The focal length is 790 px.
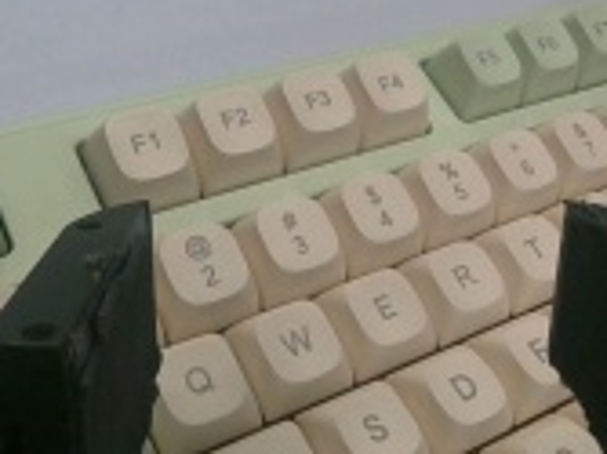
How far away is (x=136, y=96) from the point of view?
0.208 meters

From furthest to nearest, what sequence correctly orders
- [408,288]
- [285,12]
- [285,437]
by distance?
[285,12] → [408,288] → [285,437]

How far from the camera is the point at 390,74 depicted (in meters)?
0.173

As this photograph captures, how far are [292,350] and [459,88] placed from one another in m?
0.081

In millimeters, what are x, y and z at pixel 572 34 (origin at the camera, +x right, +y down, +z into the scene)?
(67, -48, 201)

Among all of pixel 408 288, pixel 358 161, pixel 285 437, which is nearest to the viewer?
pixel 285 437

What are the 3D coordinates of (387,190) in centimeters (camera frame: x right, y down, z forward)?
(1.6, -0.7, 15.6)

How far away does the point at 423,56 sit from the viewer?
0.621 feet

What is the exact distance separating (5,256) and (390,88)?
86 mm

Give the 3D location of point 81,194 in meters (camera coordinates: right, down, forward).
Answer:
(-0.042, -0.006, 0.147)

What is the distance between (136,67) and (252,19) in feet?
0.138

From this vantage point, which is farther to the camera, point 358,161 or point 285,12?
point 285,12

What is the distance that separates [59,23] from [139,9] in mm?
24

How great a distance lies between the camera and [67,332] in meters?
0.069

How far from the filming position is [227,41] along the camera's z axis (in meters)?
0.228

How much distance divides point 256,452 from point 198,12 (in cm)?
15.0

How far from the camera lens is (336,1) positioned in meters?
0.252

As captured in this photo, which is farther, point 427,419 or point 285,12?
point 285,12

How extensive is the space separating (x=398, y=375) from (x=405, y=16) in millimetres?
149

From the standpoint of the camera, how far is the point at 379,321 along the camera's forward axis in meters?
0.141

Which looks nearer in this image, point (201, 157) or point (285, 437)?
point (285, 437)

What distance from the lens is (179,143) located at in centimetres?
14.8

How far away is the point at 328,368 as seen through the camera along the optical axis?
0.439 feet
